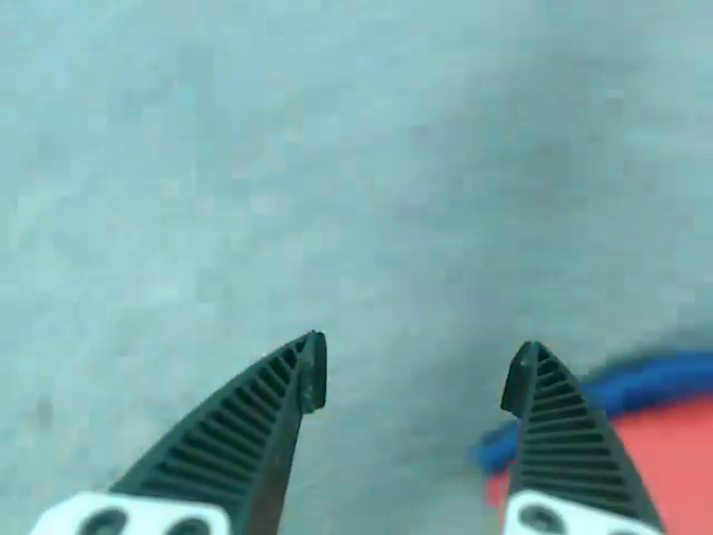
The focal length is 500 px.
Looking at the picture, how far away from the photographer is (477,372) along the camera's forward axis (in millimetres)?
278

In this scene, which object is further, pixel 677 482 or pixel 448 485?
pixel 448 485

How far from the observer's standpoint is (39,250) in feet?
0.824

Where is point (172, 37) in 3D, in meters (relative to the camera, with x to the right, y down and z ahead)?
(-0.097, -0.115, 0.252)

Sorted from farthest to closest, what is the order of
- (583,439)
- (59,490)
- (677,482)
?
(59,490)
(677,482)
(583,439)

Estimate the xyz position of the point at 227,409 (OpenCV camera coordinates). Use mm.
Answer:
(-28, 28, 100)

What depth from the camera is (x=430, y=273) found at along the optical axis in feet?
0.891

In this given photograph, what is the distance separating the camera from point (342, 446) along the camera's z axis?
0.275 meters

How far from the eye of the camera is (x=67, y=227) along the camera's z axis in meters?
0.252

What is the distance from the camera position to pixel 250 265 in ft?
0.861

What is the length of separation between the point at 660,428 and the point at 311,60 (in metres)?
0.246

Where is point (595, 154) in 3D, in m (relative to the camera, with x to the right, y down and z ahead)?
(0.125, -0.062, 0.276)

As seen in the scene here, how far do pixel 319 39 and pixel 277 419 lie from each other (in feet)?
0.712

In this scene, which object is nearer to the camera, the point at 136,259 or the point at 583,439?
the point at 583,439

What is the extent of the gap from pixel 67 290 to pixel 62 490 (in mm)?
106

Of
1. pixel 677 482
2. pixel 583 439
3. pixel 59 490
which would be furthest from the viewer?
pixel 59 490

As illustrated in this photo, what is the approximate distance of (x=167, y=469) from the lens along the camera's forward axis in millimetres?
84

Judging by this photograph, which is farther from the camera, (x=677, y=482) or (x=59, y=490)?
(x=59, y=490)

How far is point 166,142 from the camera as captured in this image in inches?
10.02

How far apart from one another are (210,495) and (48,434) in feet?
0.762

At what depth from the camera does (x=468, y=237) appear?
10.72 inches

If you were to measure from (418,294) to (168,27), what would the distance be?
186 mm

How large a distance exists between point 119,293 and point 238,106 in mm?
113
